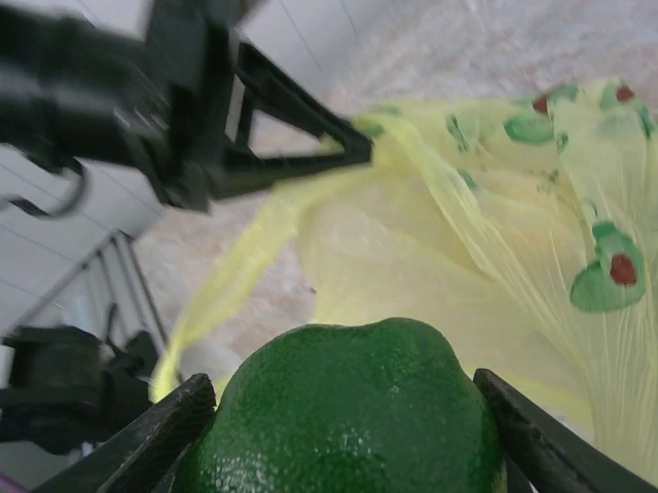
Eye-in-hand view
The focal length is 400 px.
the green fruit at (344, 395)-the point at (118, 359) closer to camera: the green fruit at (344, 395)
farther target (the point at (371, 476), the point at (112, 200)): the point at (112, 200)
distance from camera to the point at (315, 475): 6.1 cm
